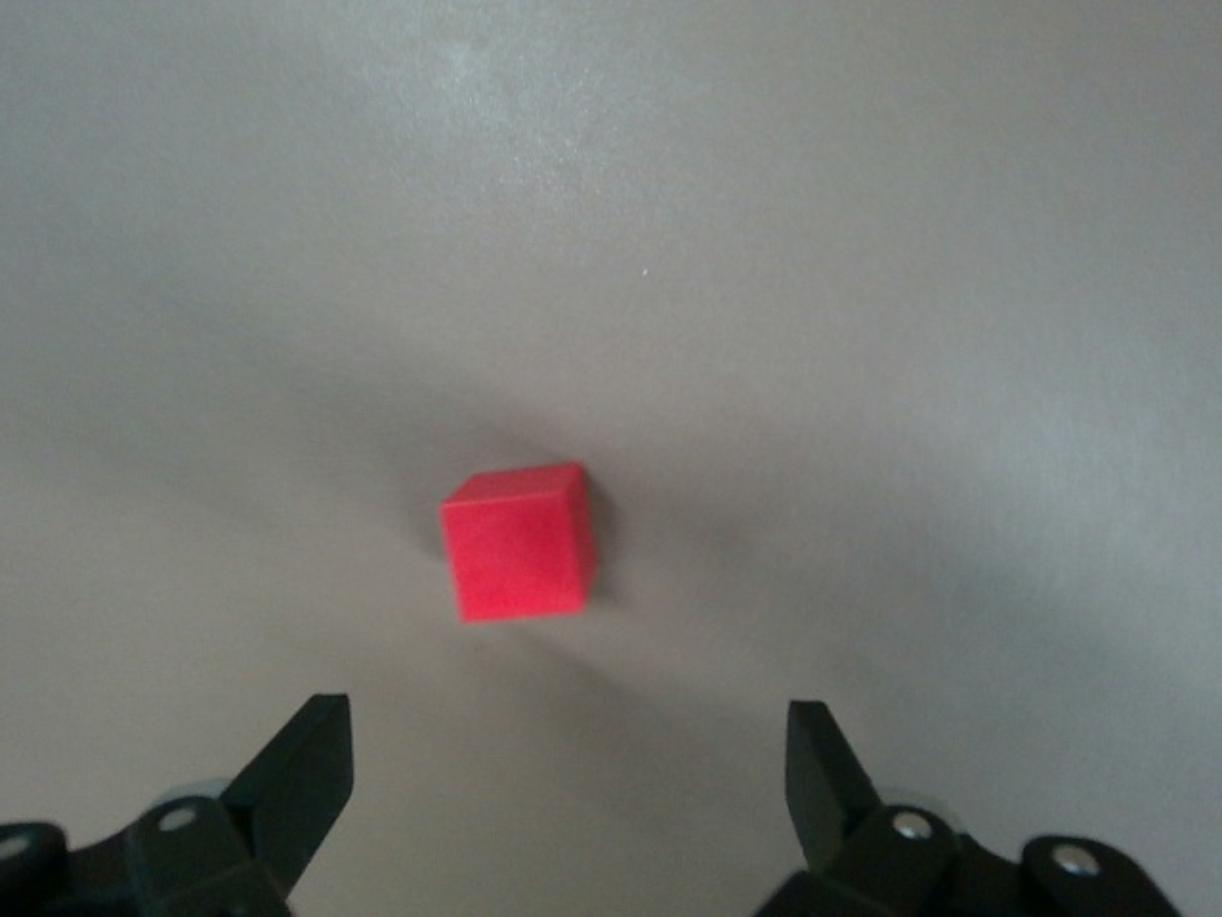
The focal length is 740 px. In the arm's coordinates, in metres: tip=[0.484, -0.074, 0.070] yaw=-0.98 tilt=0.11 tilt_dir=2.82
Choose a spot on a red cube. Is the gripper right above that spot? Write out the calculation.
Red cube: at (516, 526)
Going straight down, the gripper lands at: (598, 648)
Error right in the image ≈ -0.015 m
Error up in the image ≈ 0.045 m
Image right, in the arm's axes = (cos(yaw), sin(yaw)) = (cos(-0.98), sin(-0.98)) = (0.557, -0.830)
Image up, in the arm's axes = (-sin(yaw), cos(yaw)) = (0.830, 0.557)
Move = error right × image right + error up × image up = -0.015 × (0.557, -0.830) + 0.045 × (0.830, 0.557) = (0.029, 0.038) m
Goal = tip + move = (0.484, -0.074) + (0.029, 0.038) = (0.513, -0.036) m
Length of the move = √(0.029² + 0.038²) = 0.048 m
Lined up (within 0.02 m)? 0.048 ≥ 0.02, so no
